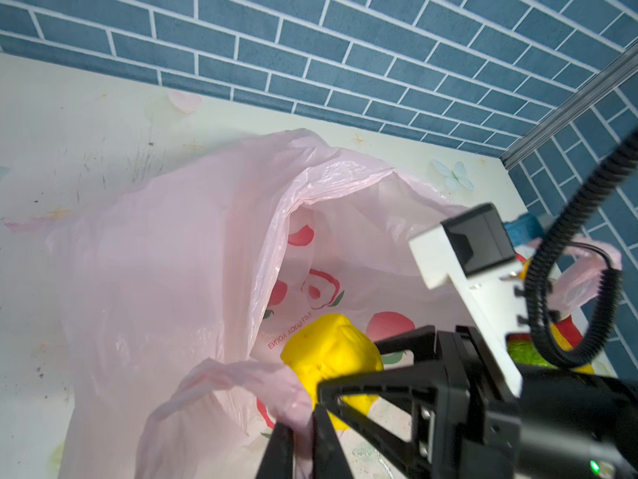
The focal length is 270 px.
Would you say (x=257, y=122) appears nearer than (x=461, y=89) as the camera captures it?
Yes

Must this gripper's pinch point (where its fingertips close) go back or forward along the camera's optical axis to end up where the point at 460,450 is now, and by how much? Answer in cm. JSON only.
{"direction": "forward", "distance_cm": 3.8}

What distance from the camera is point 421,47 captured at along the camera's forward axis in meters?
0.531

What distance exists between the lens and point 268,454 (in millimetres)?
66

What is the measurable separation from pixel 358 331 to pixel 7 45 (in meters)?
0.641

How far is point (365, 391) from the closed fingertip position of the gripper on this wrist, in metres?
0.078

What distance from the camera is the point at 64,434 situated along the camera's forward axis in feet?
0.717

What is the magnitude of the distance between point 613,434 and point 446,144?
2.409ft

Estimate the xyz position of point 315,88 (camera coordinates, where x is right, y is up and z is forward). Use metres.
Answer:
(-0.010, 0.276, 0.555)

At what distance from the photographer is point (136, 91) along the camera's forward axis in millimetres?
436

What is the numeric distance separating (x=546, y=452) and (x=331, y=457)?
0.429 feet

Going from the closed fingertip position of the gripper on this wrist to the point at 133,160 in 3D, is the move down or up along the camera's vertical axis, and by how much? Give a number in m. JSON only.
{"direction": "up", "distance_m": 0.163}

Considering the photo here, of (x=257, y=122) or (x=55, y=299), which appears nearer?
(x=55, y=299)

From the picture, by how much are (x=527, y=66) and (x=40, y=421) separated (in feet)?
3.018

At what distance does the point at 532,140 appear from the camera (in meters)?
0.785

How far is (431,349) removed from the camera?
0.193 metres

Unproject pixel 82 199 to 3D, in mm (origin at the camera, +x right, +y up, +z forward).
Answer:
(-301, 48, 325)

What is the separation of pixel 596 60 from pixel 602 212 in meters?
0.297

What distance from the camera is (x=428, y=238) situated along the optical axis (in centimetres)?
15.3

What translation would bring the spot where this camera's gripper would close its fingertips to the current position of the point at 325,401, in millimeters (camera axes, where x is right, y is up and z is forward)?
(11, -39, 77)

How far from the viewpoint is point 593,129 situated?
2.264 ft

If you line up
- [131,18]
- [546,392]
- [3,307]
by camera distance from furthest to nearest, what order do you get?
1. [131,18]
2. [3,307]
3. [546,392]

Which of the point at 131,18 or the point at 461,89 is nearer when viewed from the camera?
the point at 131,18

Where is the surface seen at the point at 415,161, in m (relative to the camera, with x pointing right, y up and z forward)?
(0.215, 0.162, 0.640)

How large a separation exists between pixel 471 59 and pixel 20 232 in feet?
2.500

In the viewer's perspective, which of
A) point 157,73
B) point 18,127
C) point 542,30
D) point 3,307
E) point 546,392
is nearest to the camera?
point 546,392

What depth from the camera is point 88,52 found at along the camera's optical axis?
0.430 meters
